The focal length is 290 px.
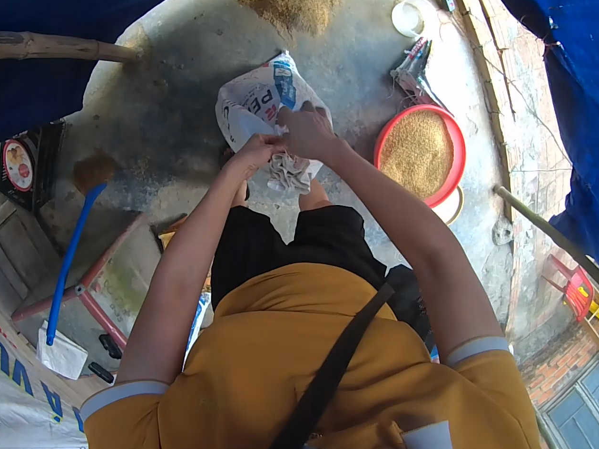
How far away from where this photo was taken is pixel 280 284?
369mm

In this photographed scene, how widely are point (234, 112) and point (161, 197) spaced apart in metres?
0.721

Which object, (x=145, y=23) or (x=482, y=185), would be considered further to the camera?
(x=482, y=185)

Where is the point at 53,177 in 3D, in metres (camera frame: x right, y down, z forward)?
(-1.198, -0.211, 1.035)

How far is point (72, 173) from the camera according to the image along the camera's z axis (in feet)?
3.489

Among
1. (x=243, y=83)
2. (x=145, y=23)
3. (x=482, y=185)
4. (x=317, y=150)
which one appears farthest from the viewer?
(x=482, y=185)

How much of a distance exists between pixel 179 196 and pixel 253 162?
84.8 cm

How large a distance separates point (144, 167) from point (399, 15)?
126.3cm

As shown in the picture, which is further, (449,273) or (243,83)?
(243,83)

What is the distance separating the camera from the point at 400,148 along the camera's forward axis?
110.7 centimetres

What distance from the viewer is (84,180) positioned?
1.023 metres

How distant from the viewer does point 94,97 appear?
0.941 metres

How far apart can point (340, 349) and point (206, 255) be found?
233 millimetres

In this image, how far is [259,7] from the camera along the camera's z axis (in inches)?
34.41

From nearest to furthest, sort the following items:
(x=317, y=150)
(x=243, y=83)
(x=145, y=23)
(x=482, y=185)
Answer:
(x=317, y=150)
(x=243, y=83)
(x=145, y=23)
(x=482, y=185)

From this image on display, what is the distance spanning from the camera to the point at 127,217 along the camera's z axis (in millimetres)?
1189

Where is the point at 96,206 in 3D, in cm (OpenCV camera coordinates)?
(-95.1, -7.3, 113.1)

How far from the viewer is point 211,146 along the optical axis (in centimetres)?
113.2

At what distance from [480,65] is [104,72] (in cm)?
172.7

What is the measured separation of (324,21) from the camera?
3.049 ft

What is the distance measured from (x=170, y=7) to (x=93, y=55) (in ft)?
1.311

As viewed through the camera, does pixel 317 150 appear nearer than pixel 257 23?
Yes

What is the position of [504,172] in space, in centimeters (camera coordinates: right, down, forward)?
(113.9, -27.3, 131.2)
